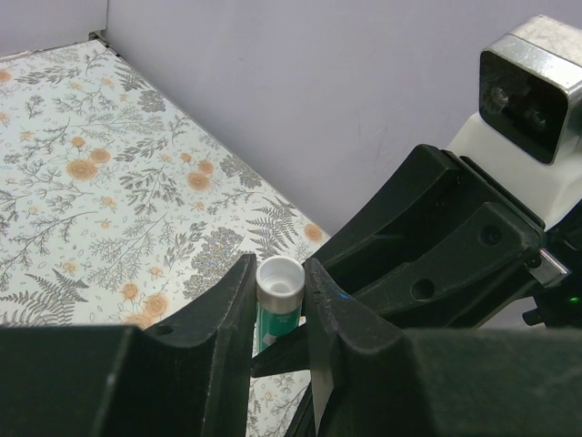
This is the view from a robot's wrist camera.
Which lies at the greater depth: the point at (x=129, y=122) or the point at (x=464, y=275)?

point at (x=129, y=122)

please estimate depth for the point at (x=503, y=320)
[m] Digits only.

0.540

Is the point at (x=125, y=26) out past 0.45 metres from the camera? (yes/no)

Yes

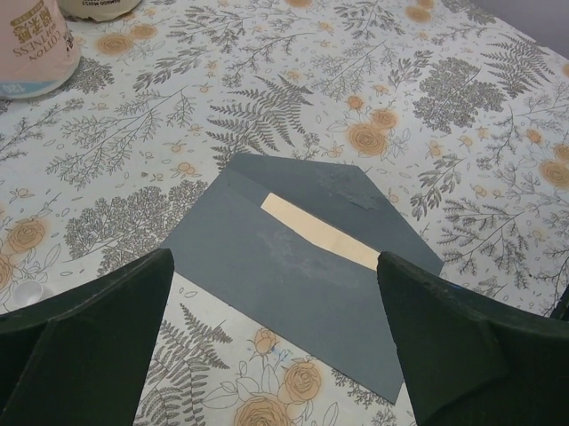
Which lies at the greater depth: the point at (x=201, y=102) or the point at (x=56, y=239)?

point at (x=201, y=102)

please estimate depth for the point at (x=116, y=59)
[m] Digits only.

0.395

Is the point at (x=44, y=227) out past 0.64 metres from the camera? (yes/no)

No

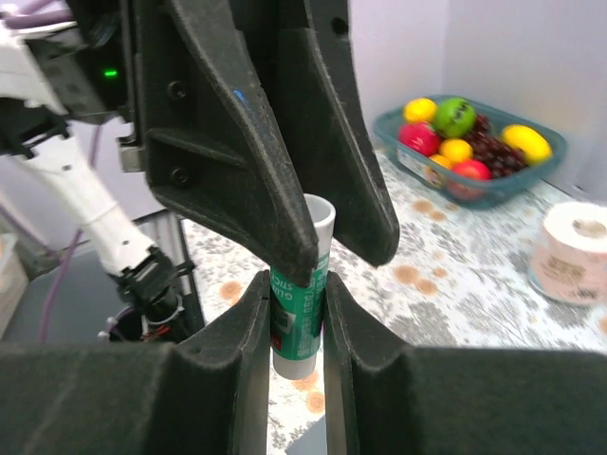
Which lies at the greater depth: the point at (x=278, y=327) or the point at (x=316, y=400)?

point at (x=316, y=400)

please estimate depth for the point at (x=154, y=113)
[m] Digits only.

0.126

Is the point at (x=331, y=59) out past 0.2 metres from the camera? (yes/no)

No

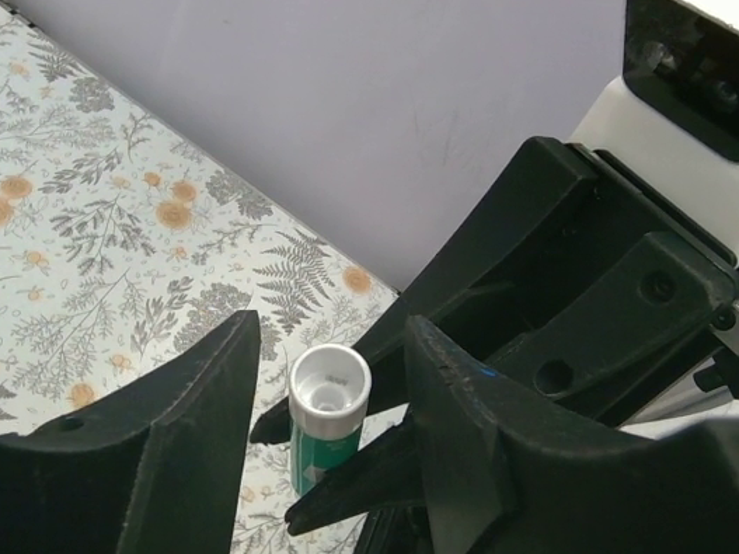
Which lies at the greater depth: the point at (x=330, y=349) or the point at (x=581, y=110)?

point at (x=581, y=110)

please estimate depth for the point at (x=729, y=386)
[m] Digits only.

0.248

Is the point at (x=463, y=435) out past 0.1 metres from the camera? (yes/no)

No

